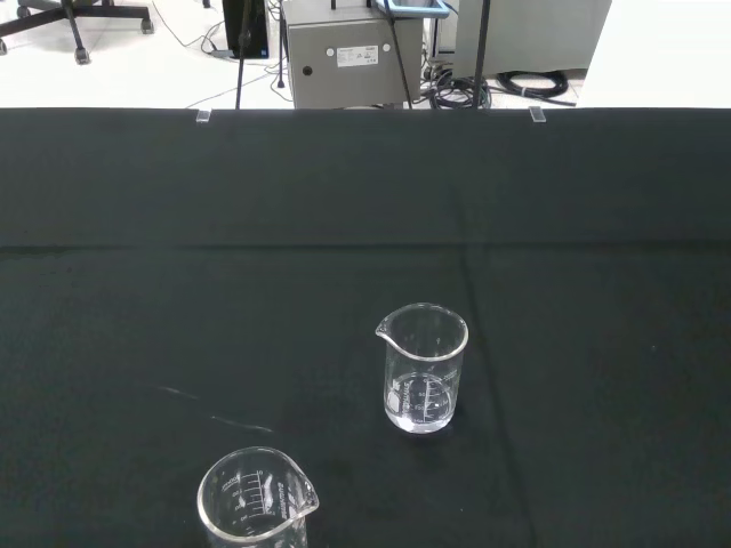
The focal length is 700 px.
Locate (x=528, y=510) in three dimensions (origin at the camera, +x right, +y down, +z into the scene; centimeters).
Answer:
(12.6, 18.6, 55.3)

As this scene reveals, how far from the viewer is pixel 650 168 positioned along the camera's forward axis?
94.3cm

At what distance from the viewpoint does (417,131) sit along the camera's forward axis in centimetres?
100.7

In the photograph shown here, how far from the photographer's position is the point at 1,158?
928 mm

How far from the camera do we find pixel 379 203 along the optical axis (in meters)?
0.869

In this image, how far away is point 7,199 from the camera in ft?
2.809

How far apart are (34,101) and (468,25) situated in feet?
4.790

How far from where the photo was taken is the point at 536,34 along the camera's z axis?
2306 mm

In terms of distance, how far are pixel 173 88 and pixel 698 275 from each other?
2.099m

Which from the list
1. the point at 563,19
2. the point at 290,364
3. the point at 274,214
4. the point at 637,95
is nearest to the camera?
the point at 290,364

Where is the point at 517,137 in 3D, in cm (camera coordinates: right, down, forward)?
(21.3, -19.7, 99.9)

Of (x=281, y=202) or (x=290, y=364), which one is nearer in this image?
(x=290, y=364)

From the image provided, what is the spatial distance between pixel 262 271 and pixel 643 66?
1.140 metres

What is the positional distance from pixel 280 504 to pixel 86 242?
0.438m

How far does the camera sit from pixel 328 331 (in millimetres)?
698

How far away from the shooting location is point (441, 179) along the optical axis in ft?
2.993

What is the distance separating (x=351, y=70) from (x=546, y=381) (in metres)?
1.467

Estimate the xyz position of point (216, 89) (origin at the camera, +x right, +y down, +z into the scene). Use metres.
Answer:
(-0.537, -0.657, 2.477)

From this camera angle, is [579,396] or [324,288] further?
[324,288]

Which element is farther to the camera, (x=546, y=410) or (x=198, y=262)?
(x=198, y=262)

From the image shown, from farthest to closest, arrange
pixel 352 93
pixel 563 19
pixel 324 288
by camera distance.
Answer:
pixel 563 19
pixel 352 93
pixel 324 288

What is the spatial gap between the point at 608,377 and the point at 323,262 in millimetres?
321

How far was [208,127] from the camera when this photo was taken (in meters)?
1.003
